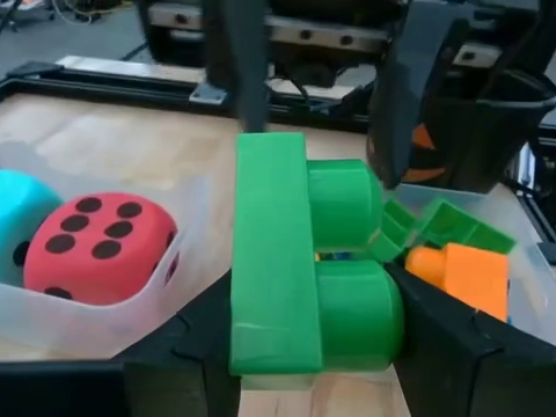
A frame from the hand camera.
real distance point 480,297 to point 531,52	369 mm
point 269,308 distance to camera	77 mm
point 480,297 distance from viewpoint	227 mm
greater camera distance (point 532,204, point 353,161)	point 532,204
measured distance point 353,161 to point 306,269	38 mm
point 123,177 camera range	427 mm
